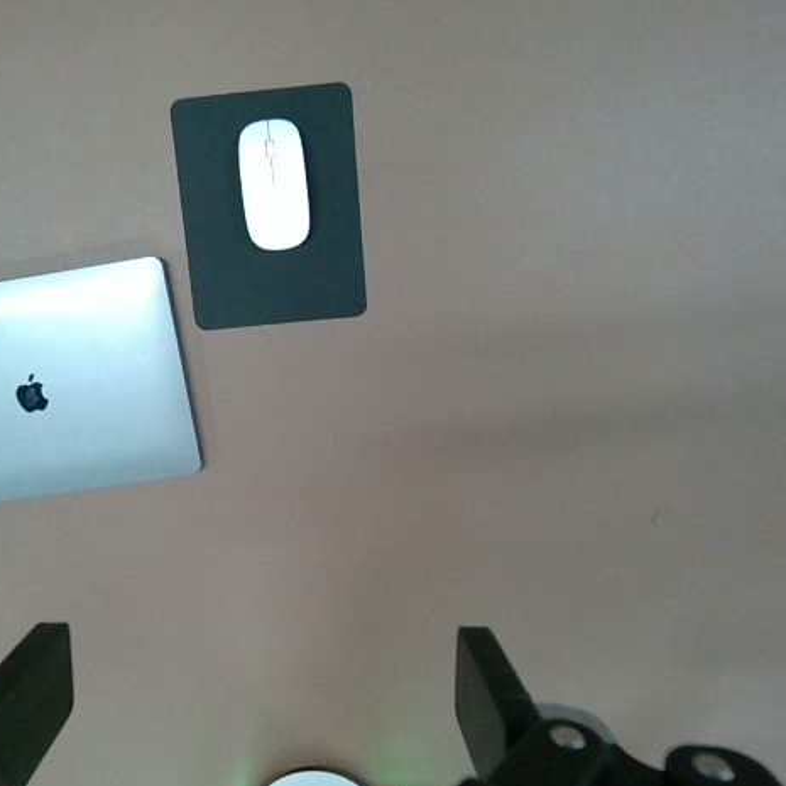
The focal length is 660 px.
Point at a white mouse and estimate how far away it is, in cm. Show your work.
Pixel: (278, 161)
Edges: (268, 121), (279, 249)
Size in pixels = sqrt((279 - 268)**2 + (249 - 121)**2) = 128 px
Physical size ~ 11.2 cm
Depth = focal length * physical size / size in pixels = 660 * 11.2 / 128 = 57.7 cm
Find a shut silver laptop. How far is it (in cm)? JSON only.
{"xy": [31, 408], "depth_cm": 64.1}
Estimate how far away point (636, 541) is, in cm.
67.1
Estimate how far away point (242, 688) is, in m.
0.709
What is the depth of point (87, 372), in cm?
63.3
